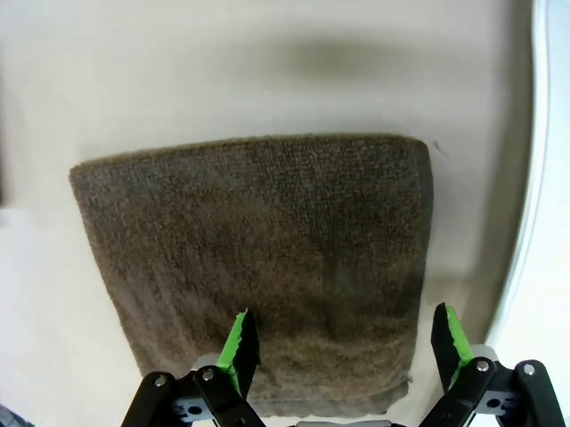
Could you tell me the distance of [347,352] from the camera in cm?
15.0

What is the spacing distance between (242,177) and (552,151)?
0.462ft

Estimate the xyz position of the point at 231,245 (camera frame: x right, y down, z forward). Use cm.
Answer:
(-2.1, 0.9, 13.9)

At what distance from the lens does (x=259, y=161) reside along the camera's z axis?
0.408 ft

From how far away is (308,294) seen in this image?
5.63 inches

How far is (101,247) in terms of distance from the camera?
0.150 meters

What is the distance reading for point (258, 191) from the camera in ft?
0.423

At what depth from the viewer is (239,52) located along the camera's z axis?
0.376 ft

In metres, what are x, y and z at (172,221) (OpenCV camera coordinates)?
(-0.048, -0.001, 0.139)

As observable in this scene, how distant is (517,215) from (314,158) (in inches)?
3.82

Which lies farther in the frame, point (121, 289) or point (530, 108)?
point (121, 289)

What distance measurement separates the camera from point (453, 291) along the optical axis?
0.139 m

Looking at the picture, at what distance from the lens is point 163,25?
4.42 inches

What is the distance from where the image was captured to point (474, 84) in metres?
0.106

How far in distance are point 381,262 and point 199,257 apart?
8.1 cm

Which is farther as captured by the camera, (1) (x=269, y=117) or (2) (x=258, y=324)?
(2) (x=258, y=324)

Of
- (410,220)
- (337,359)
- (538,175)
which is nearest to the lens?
(538,175)

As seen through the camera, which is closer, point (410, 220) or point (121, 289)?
point (410, 220)

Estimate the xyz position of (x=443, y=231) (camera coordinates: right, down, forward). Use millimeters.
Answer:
(71, 4, 130)

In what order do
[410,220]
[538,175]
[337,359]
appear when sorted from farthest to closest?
[337,359], [410,220], [538,175]

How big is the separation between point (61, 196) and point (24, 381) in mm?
267

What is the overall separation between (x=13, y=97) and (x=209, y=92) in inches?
4.97
